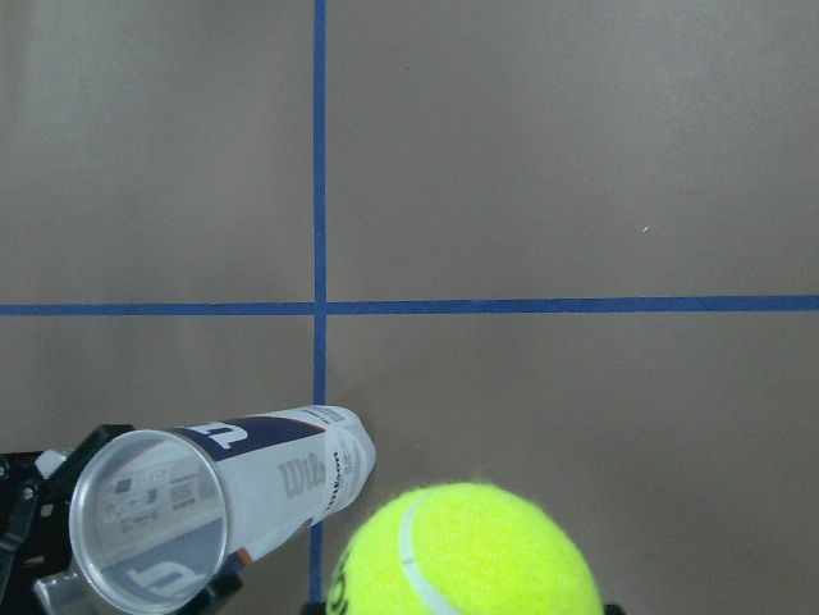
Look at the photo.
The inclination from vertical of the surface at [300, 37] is 90 degrees.
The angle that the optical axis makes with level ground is 75 degrees.
